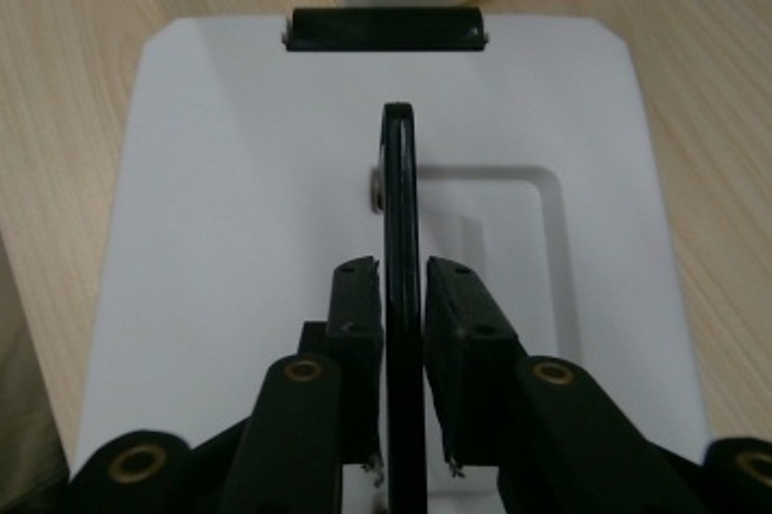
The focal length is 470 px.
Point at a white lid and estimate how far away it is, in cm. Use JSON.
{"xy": [220, 215], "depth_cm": 14.7}
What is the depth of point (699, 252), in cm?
17.5
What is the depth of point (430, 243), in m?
0.142
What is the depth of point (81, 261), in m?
0.171
